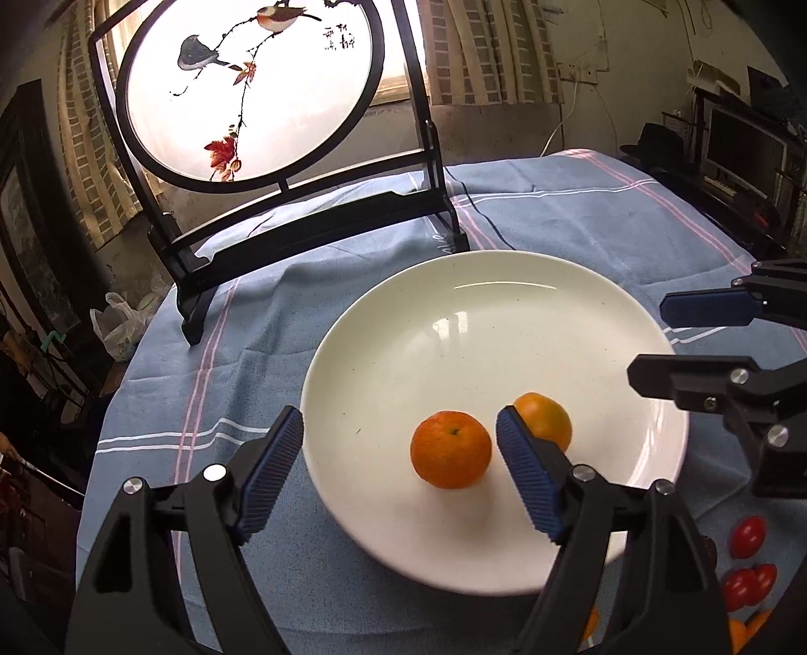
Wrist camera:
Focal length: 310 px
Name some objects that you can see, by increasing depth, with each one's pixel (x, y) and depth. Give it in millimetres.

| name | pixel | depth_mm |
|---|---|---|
| white plate | [473, 333] | 237 |
| white plastic bag | [150, 304] | 909 |

